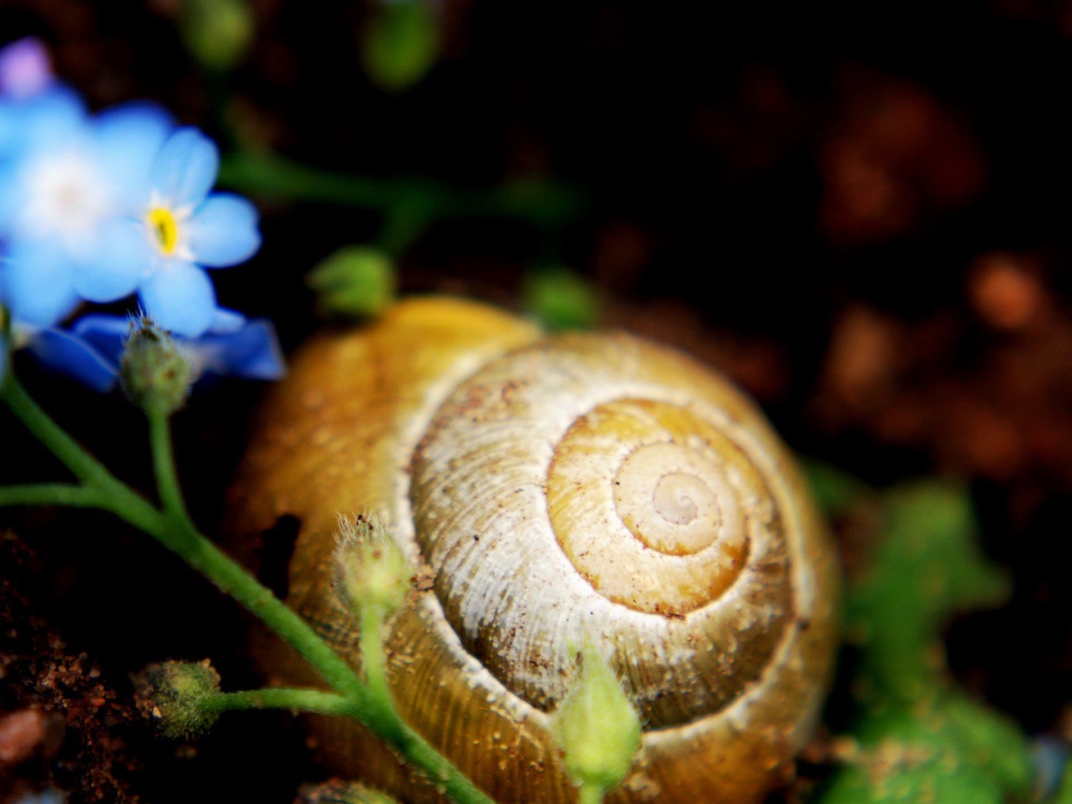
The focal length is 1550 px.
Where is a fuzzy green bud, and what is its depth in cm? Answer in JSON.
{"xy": [596, 725], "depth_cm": 4.9}
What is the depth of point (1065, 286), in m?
0.09
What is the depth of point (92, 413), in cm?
6.3
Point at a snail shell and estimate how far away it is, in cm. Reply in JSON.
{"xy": [551, 563], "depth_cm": 5.4}
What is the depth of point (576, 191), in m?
0.08
